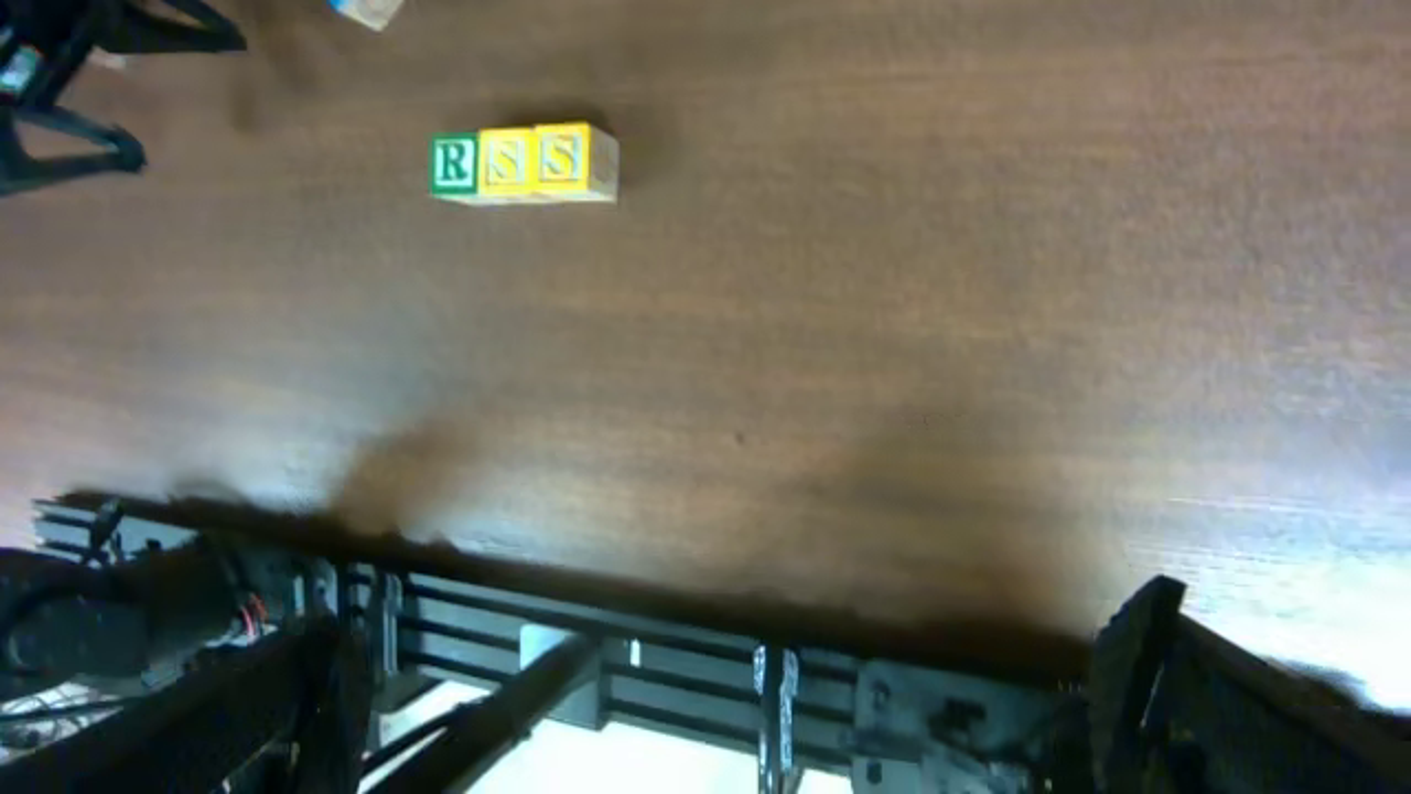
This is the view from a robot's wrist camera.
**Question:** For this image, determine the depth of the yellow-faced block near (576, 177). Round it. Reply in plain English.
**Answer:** Along the camera's viewing axis, the yellow-faced block near (576, 177) is 34 cm out.

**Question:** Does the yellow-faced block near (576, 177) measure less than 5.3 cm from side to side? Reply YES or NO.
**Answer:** YES.

